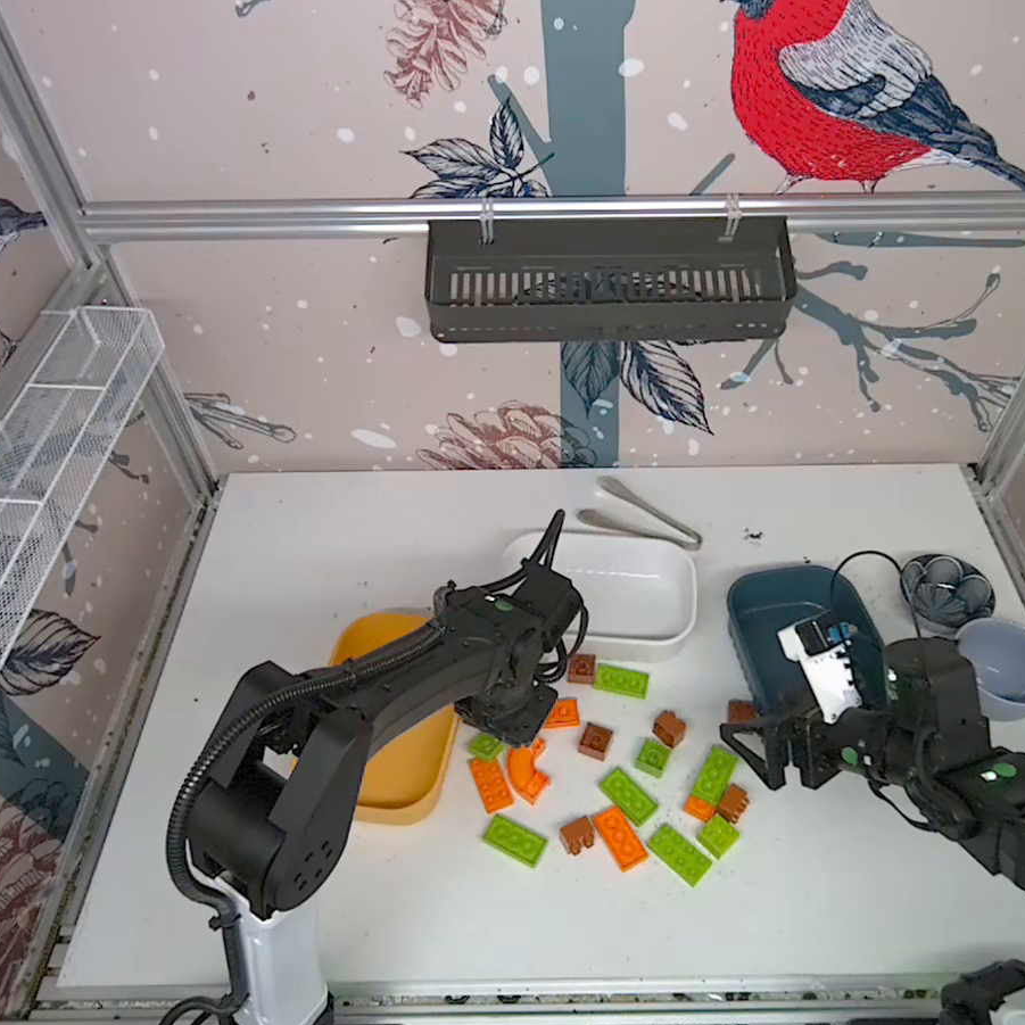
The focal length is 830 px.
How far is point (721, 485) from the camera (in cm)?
122.6
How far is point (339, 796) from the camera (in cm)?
50.6
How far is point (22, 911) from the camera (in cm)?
86.7
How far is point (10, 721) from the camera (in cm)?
85.9
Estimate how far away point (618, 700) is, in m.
1.005
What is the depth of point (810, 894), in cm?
85.3
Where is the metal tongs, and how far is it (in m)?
(633, 512), 1.214 m
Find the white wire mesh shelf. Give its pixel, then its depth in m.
(13, 486), 0.806 m
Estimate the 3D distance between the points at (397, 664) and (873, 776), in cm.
42.1
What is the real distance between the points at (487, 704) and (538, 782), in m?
0.167
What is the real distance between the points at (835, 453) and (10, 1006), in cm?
124.0
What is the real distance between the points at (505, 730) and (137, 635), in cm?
59.8
